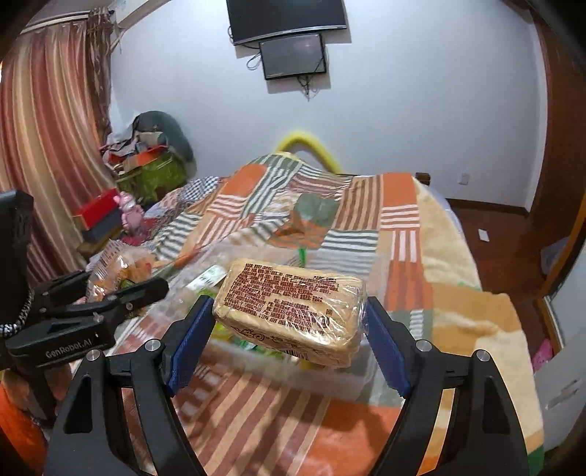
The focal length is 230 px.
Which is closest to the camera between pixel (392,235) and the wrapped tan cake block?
The wrapped tan cake block

